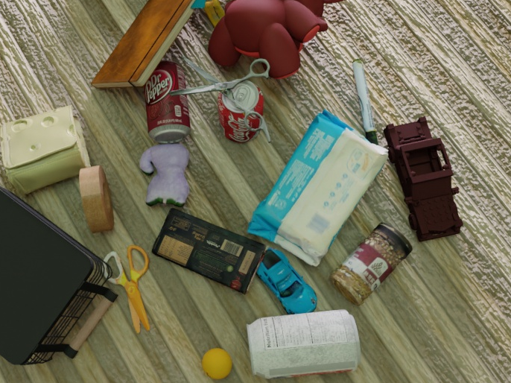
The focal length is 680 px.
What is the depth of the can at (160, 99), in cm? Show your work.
Edge pixels: (162, 61), (170, 143)
True span ≈ 12.4 cm
Span in pixels = √((170 - 162)² + (143 - 61)²) = 82 px
Distance = focal length · true span / span in pixels = 680 · 12.4 / 82 = 102.8 cm
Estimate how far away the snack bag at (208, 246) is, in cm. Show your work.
Edge pixels: (161, 227), (256, 270)
True span ≈ 14.5 cm
Span in pixels = √((256 - 161)² + (270 - 227)²) = 104 px
Distance = focal length · true span / span in pixels = 680 · 14.5 / 104 = 94.8 cm
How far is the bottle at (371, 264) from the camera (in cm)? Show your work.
Edge pixels: (400, 233), (342, 294)
True span ≈ 11.3 cm
Span in pixels = √((400 - 342)² + (294 - 233)²) = 84 px
Distance = focal length · true span / span in pixels = 680 · 11.3 / 84 = 91.5 cm
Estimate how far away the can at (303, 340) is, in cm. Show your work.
Edge pixels: (249, 349), (359, 338)
True span ≈ 14.4 cm
Span in pixels = √((359 - 249)² + (349 - 338)²) = 111 px
Distance = focal length · true span / span in pixels = 680 · 14.4 / 111 = 88.2 cm
